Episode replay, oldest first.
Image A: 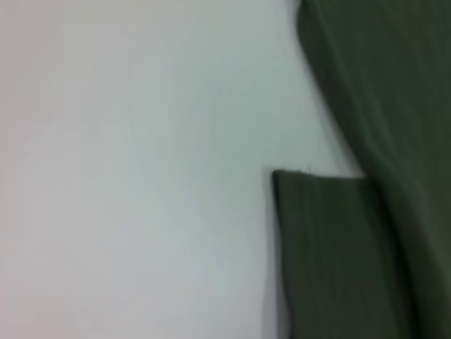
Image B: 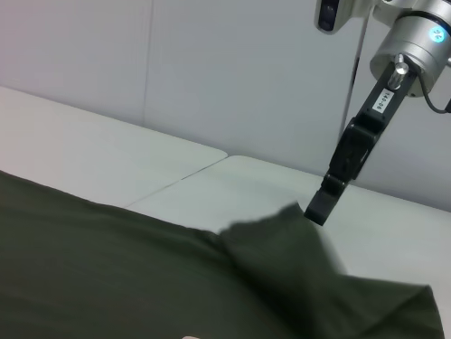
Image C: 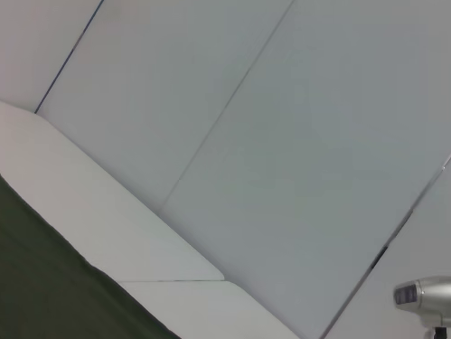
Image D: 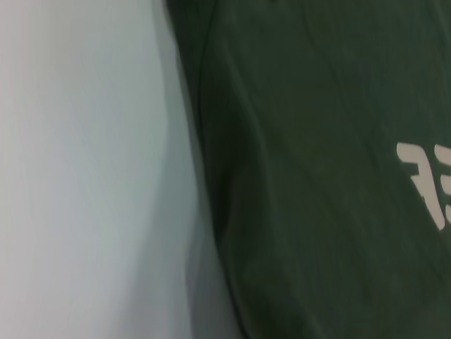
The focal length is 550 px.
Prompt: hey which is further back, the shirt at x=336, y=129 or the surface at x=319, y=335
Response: shirt at x=336, y=129

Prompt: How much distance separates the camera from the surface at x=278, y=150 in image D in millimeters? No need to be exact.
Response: 256

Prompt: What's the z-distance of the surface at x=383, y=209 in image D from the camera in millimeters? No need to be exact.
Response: 296

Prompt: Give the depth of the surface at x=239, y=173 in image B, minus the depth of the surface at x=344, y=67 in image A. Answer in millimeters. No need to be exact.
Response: 556

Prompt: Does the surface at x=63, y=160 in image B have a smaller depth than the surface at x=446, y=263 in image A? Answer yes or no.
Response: No

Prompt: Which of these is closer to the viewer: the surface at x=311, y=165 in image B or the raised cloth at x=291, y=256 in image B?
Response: raised cloth at x=291, y=256 in image B

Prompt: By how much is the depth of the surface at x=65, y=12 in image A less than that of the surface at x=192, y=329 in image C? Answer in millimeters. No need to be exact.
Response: 423

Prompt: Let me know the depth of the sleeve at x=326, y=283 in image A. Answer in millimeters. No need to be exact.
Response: 253

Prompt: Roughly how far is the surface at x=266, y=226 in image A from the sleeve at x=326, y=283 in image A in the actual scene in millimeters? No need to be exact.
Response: 39

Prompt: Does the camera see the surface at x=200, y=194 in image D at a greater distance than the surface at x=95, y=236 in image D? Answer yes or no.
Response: Yes

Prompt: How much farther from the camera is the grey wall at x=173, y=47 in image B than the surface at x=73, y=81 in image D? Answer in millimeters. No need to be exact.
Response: 786

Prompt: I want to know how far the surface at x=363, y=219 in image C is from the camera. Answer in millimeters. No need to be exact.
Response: 880

